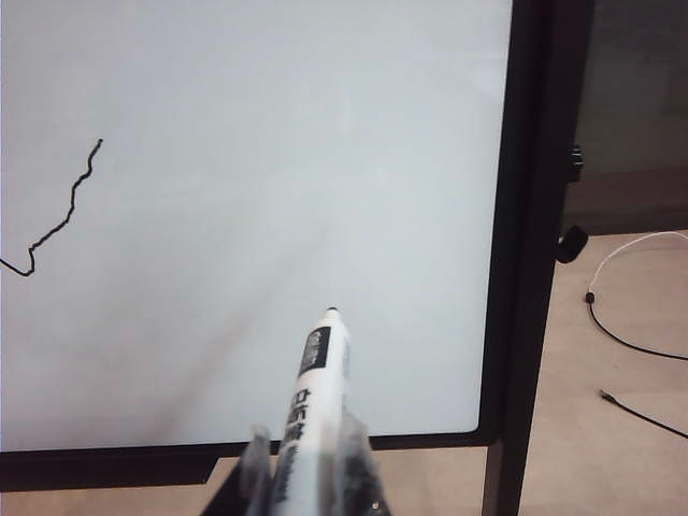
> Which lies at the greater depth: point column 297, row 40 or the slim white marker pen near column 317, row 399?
point column 297, row 40
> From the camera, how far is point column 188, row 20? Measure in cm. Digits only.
25.4
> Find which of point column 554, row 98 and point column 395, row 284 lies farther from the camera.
point column 395, row 284
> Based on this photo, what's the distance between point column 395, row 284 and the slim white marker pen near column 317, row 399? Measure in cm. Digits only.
21.6
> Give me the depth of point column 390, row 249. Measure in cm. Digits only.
31.4
